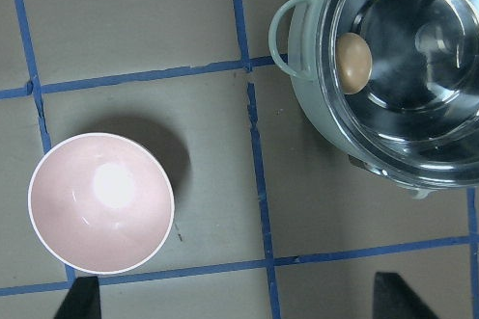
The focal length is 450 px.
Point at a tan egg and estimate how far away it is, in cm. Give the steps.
Pixel: (353, 56)
Edges: (350, 33), (357, 92)
Apparent size = sqrt((357 - 350)^2 + (92 - 33)^2) = 59 px
Real size ≈ 5.6 cm
Distance = focal length * real size / apparent size = 450 * 5.6 / 59 = 42.7 cm
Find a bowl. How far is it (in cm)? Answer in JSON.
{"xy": [100, 192], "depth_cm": 51.8}
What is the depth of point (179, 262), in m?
0.54
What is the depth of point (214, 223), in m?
0.53
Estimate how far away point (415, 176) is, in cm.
38.1
